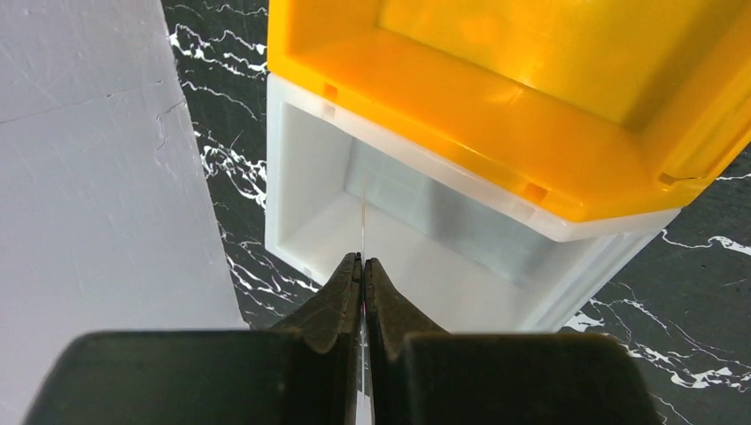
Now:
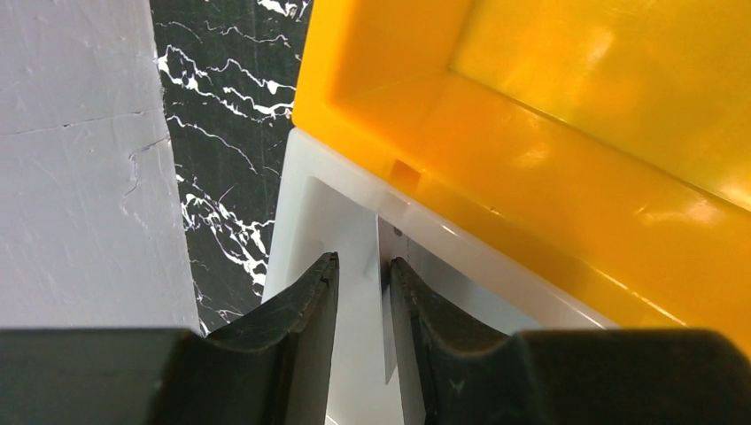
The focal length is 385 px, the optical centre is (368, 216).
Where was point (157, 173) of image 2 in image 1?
[179, 130]
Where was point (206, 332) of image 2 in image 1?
[232, 265]
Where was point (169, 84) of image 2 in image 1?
[180, 56]
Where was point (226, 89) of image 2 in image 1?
[226, 55]
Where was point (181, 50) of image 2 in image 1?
[187, 27]
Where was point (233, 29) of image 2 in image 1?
[226, 6]
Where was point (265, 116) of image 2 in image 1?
[257, 73]
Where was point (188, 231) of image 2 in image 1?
[208, 178]
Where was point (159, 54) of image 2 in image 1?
[170, 32]
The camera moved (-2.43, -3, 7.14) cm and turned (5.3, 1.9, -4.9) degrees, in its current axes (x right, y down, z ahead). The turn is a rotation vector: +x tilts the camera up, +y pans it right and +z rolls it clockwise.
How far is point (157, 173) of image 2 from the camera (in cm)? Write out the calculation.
Same point in image 1: (179, 130)
Lens distortion: small
Without the rotation = (179, 130) rotated by (-5.3, -1.9, 4.9) degrees = (173, 149)
Disparity in y = 149 − 173 = -24 px
Pixels from centre = 149 − 216 = -67 px
Depth = (focal length × move down − pixels from centre × move ahead) / disparity = (385 × (-3) − (-67) × 7.14) / (-24) = (-1155 − (-478.38)) / (-24) = -676.62 / (-24) = 28.2 cm
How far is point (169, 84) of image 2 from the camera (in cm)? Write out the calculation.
Same point in image 1: (180, 56)
Lens distortion: small
Without the rotation = (180, 56) rotated by (-5.3, -1.9, 4.9) degrees = (184, 79)
Disparity in x = 184 − 169 = 15 px
Pixels from centre = 184 − 368 = -184 px
Depth = (focal length × move right − pixels from centre × move ahead) / disparity = (385 × (-2.43) − (-184) × 7.14) / 15 = (-935.55 − (-1313.76)) / 15 = 378.21 / 15 = 25.2 cm
